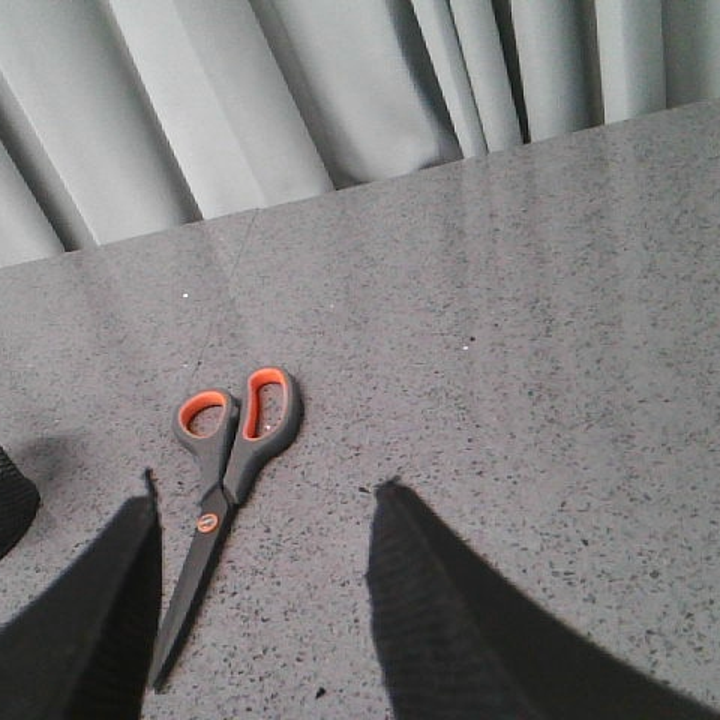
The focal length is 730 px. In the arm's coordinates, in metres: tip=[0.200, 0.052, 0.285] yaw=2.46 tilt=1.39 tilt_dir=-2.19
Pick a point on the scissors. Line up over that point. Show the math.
Scissors: pixel (231, 456)
Where the gripper would land: below the picture
Error right in the picture ≈ -0.078 m
Error up in the picture ≈ 0.221 m
Picture right, in the arm's axes = (cos(yaw), sin(yaw)) = (cos(2.46), sin(2.46)) = (-0.777, 0.630)
Picture up, in the arm's axes = (-sin(yaw), cos(yaw)) = (-0.630, -0.777)
Move = error right * picture right + error up * picture up = -0.078 * (-0.777, 0.630) + 0.221 * (-0.630, -0.777) = (-0.079, -0.221) m
Goal = tip + move = (0.200, 0.052) + (-0.079, -0.221) = (0.121, -0.169) m
Distance to move = sqrt((-0.079)^2 + (-0.221)^2) = 0.235 m
Lined up before the move (within 0.02 m)? 0.235 >= 0.02, so no
